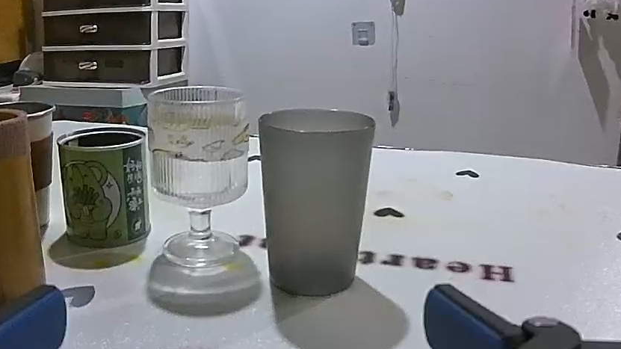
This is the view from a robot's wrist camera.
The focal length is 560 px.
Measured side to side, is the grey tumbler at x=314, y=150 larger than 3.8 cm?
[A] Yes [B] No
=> [A]
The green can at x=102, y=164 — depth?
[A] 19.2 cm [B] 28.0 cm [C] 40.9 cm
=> [C]
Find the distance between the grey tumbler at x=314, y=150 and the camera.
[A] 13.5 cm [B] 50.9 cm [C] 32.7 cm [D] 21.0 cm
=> [C]
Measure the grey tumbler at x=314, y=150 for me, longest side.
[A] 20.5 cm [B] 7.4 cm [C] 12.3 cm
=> [C]
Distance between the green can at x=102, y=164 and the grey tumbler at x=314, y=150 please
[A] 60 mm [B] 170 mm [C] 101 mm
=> [B]
